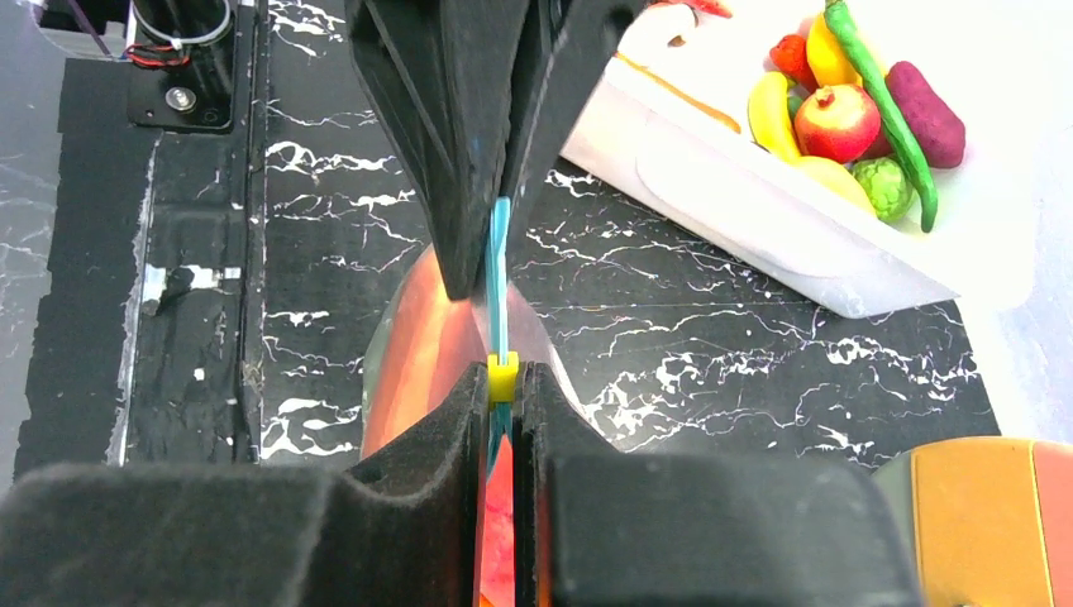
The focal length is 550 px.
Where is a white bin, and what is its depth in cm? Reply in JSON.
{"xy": [866, 266], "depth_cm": 43.9}
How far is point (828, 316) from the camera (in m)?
0.55
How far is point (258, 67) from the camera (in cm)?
44.7
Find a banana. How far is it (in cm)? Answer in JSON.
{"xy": [769, 113], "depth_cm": 55.6}
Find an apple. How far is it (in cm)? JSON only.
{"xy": [837, 120], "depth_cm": 50.2}
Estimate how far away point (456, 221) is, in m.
0.14
